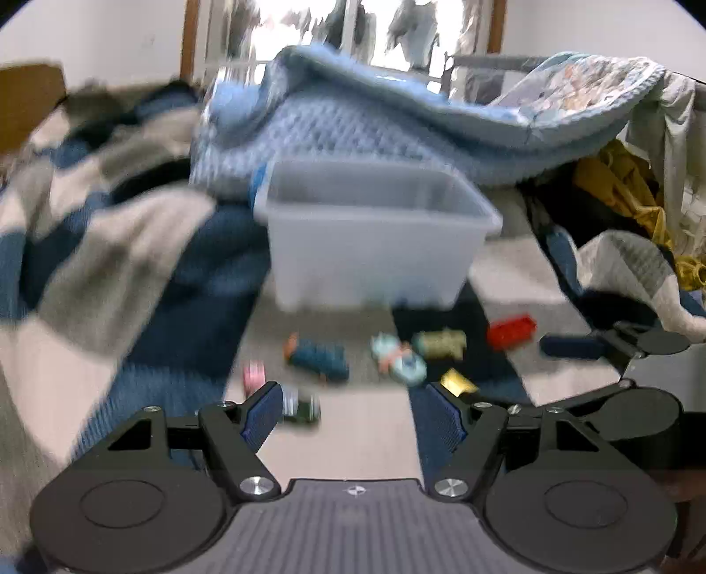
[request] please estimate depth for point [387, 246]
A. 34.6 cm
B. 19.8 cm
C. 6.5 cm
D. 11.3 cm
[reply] A
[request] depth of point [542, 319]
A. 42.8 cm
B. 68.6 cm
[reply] A
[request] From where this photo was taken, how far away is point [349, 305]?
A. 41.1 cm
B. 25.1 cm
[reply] A
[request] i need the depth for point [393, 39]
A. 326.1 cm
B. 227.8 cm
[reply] B
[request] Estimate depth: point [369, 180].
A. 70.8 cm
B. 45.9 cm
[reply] B
